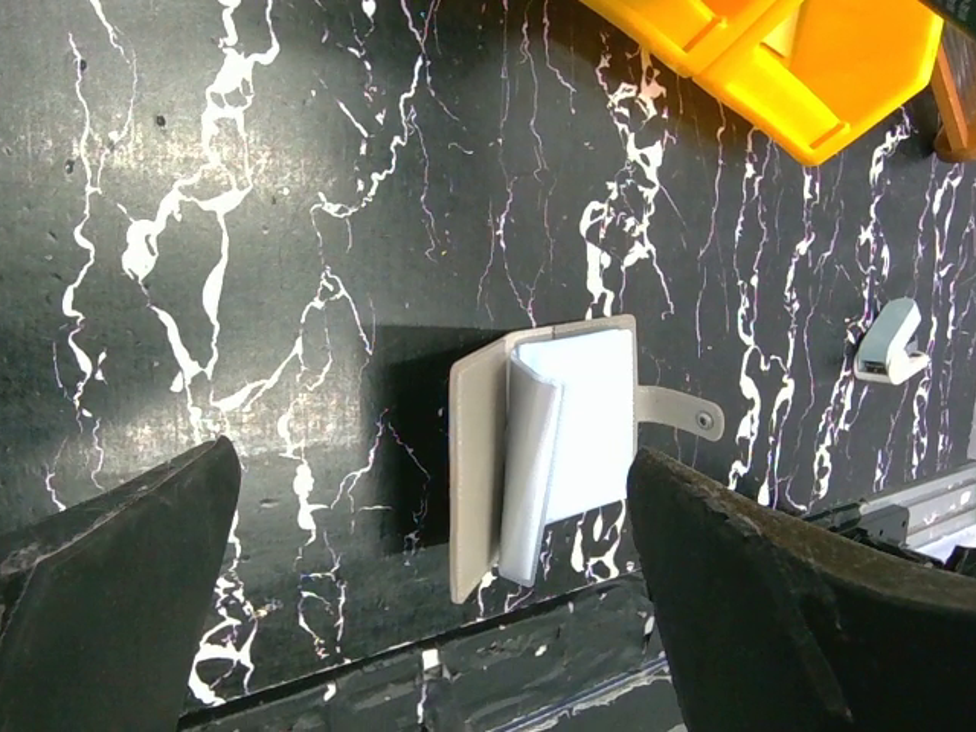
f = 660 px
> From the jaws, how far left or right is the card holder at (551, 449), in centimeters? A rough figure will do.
right by 5
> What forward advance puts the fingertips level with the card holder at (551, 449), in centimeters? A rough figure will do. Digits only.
7
